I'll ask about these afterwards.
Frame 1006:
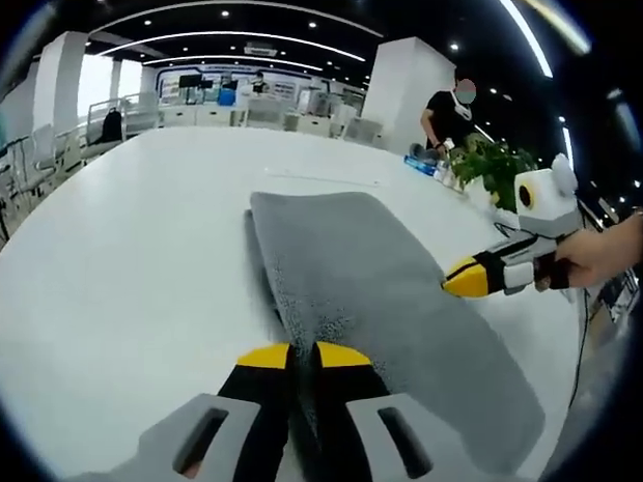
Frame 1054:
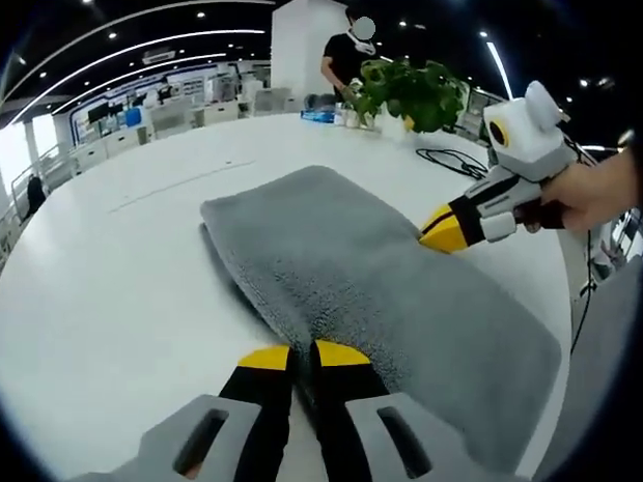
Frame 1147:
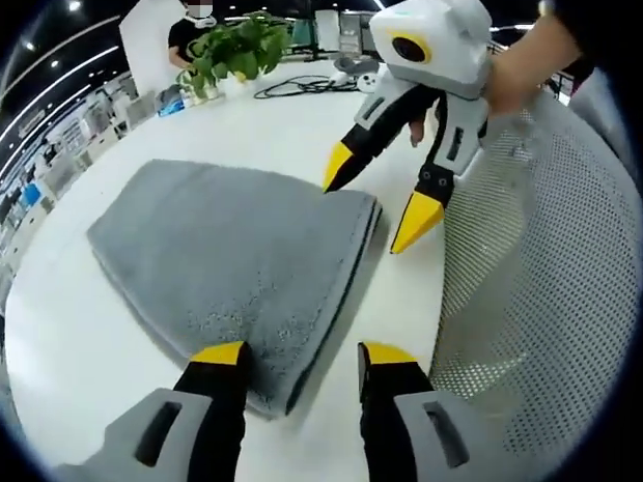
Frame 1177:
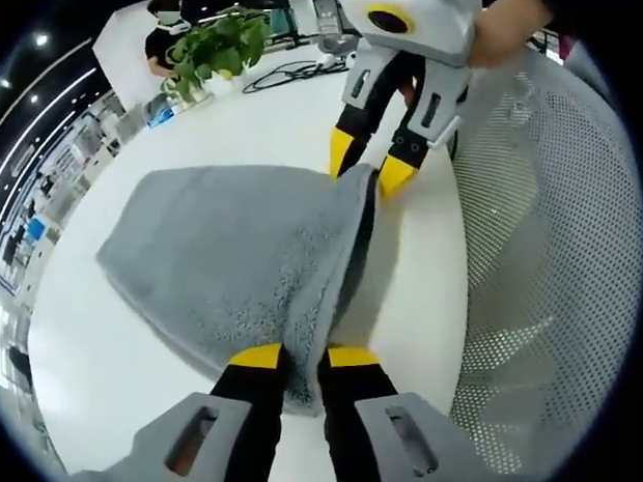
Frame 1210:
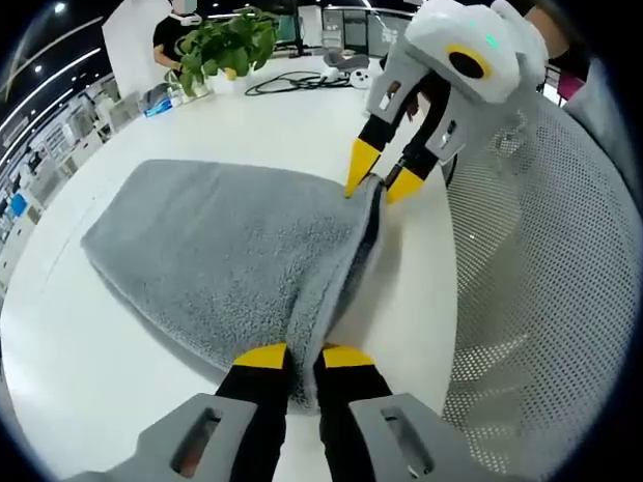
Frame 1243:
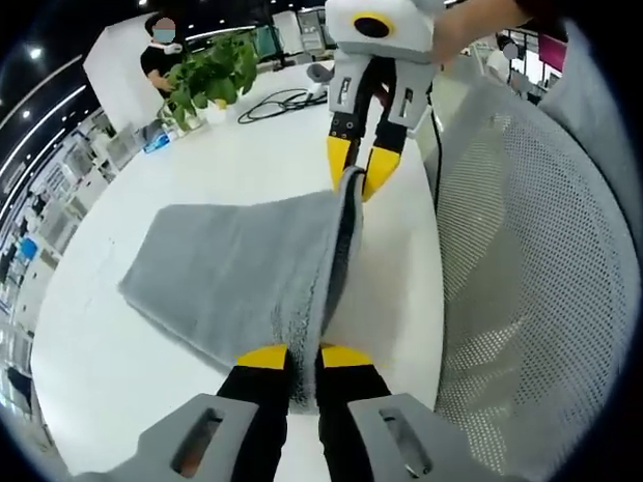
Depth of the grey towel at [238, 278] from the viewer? The grey towel at [238, 278] sits about 0.213 m away.
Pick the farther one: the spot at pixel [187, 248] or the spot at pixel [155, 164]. The spot at pixel [155, 164] is deeper.
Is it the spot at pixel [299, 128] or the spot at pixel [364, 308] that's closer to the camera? That would be the spot at pixel [364, 308].
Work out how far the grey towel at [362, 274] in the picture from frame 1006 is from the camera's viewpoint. Roughly 0.174 m from the viewpoint.
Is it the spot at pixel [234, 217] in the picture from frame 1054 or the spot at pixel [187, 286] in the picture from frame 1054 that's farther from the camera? The spot at pixel [234, 217] in the picture from frame 1054 is farther.
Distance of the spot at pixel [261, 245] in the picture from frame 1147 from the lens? 0.160 m or so.
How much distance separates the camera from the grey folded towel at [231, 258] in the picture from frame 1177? Around 0.154 m.
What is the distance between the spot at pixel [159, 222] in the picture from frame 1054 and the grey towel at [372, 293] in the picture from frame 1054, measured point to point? It's about 0.248 m.
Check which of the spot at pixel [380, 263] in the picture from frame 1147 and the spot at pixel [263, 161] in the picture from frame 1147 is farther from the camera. My answer is the spot at pixel [263, 161] in the picture from frame 1147.
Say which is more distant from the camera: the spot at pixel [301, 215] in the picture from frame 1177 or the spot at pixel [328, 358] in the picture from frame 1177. My answer is the spot at pixel [301, 215] in the picture from frame 1177.
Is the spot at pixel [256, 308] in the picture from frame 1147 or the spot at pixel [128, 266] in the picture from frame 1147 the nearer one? The spot at pixel [256, 308] in the picture from frame 1147 is nearer the lens.
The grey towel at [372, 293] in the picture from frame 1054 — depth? Somewhere near 0.140 m.
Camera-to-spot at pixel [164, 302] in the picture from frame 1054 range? Maybe 0.135 m.
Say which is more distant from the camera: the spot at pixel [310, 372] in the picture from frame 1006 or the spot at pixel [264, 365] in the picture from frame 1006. The spot at pixel [310, 372] in the picture from frame 1006 is more distant.
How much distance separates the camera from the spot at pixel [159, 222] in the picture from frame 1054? Maybe 0.213 m.
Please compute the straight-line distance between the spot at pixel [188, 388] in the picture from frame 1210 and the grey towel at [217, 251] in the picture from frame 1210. Just about 0.106 m.
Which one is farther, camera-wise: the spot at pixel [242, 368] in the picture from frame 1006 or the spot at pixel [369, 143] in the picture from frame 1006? The spot at pixel [369, 143] in the picture from frame 1006, it's more distant.
